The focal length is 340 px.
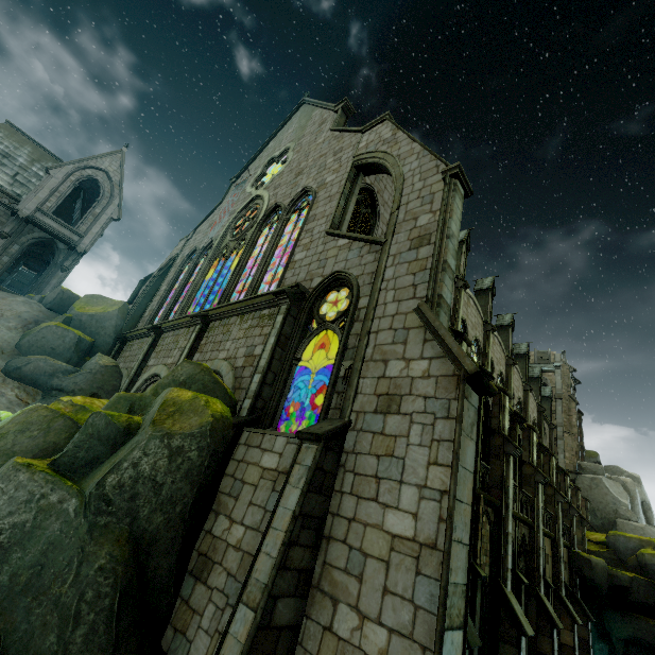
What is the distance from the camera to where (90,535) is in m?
5.99

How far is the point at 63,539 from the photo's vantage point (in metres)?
5.91

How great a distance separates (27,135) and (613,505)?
64.5 metres

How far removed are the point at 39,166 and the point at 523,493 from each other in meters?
40.7

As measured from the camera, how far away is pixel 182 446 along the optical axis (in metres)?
7.02

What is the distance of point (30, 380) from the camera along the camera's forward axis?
15.5 metres

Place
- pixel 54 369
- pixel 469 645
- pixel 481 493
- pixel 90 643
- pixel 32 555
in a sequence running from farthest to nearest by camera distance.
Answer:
pixel 54 369, pixel 481 493, pixel 469 645, pixel 32 555, pixel 90 643

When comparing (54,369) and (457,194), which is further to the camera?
(54,369)

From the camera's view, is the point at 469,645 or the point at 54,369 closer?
the point at 469,645

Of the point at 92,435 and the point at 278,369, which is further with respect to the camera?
the point at 278,369

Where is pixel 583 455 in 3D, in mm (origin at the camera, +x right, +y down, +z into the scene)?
(33760, 16916, 44474)

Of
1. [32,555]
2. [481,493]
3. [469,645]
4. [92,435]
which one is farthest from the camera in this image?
[481,493]

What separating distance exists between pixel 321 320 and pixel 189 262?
1671 cm

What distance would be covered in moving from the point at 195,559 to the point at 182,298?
16781 millimetres

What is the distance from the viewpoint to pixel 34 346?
57.4ft

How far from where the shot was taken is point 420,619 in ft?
16.6

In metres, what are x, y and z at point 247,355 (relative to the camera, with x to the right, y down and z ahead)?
(-2.75, 0.95, 11.78)

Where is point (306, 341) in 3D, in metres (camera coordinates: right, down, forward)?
(-0.66, 0.43, 10.66)

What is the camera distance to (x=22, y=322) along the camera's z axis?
61.3ft

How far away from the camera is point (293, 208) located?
16960 millimetres

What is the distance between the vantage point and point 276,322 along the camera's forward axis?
36.3ft

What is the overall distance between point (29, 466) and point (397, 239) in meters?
10.0

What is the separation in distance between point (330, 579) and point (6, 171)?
3336 cm
